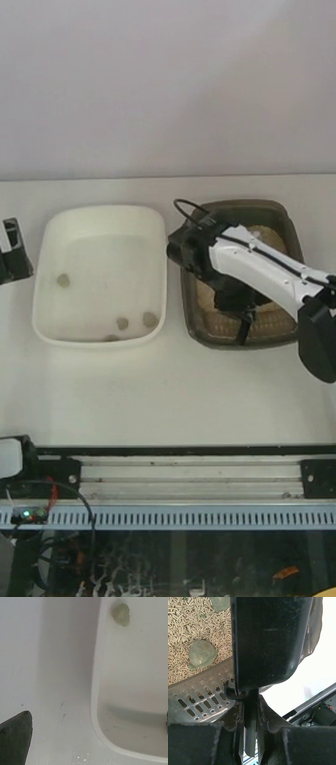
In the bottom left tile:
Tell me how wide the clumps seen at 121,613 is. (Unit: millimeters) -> Roughly 25 mm.
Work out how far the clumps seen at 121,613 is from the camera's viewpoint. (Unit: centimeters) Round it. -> It's about 34 cm away.
